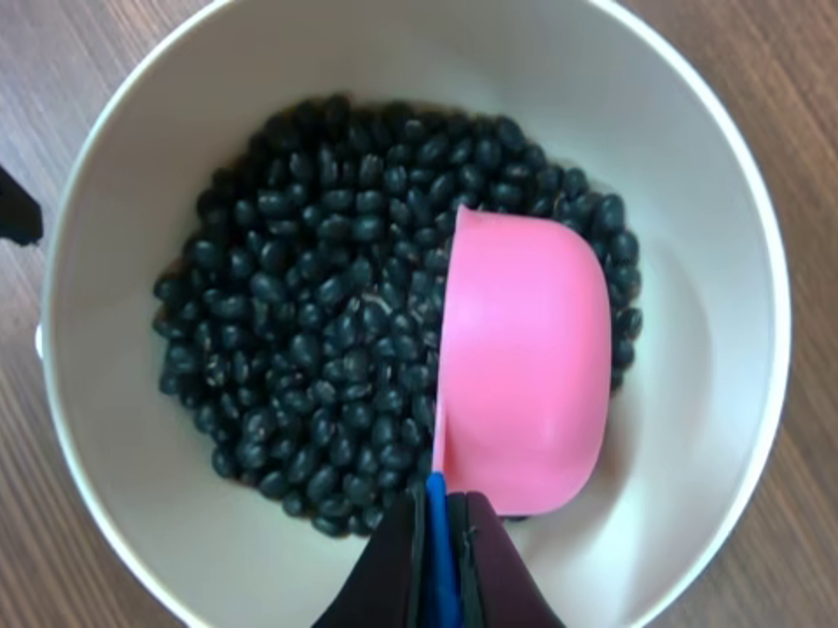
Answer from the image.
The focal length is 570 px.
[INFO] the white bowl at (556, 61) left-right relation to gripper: Right
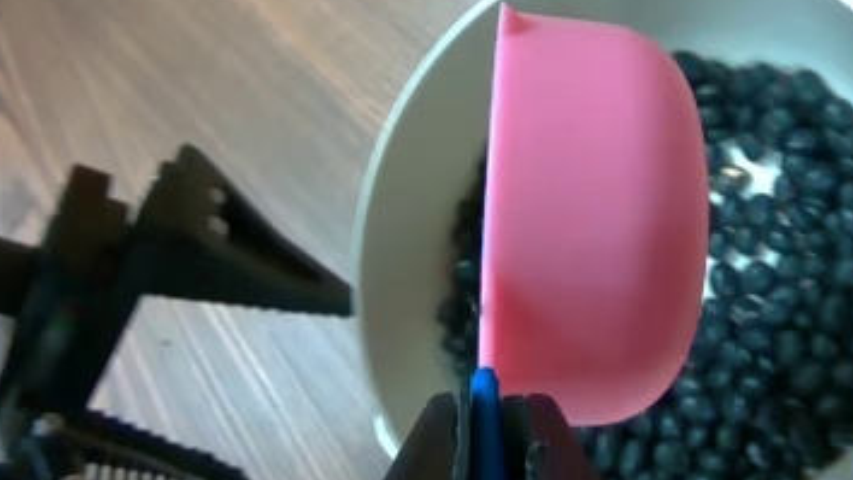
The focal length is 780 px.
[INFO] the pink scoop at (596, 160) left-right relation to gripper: Right
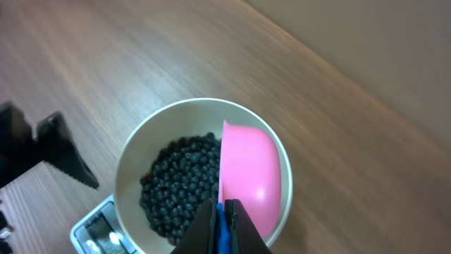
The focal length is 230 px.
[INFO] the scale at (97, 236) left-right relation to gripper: Left
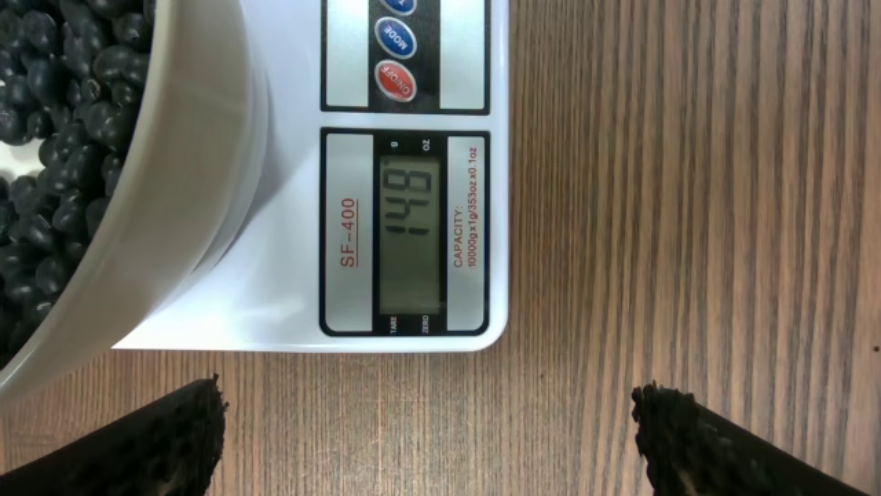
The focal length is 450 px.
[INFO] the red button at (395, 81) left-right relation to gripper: Left
